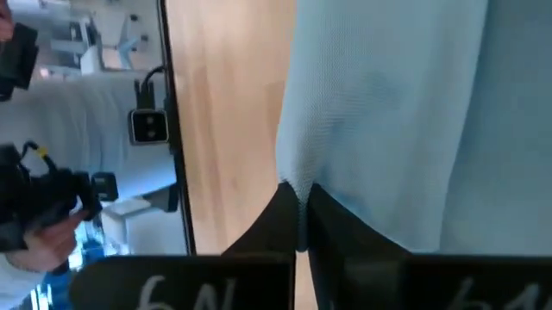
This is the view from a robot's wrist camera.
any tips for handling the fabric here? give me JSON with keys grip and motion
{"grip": "pinch a fold firmly between the fingertips", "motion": "lift slowly and avoid dragging so it doesn't bunch up or slip"}
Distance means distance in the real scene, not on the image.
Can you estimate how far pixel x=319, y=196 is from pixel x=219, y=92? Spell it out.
twenty-two centimetres
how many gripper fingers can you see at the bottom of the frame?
There are two gripper fingers visible.
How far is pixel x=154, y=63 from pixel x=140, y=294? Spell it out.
forty-three centimetres
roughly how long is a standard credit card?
About 8.6 cm
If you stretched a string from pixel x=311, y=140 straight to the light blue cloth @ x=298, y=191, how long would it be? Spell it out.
two centimetres
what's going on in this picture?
A black gripper is pinching a pale blue cloth over a wooden surface, with a person holding a black device off to the left.
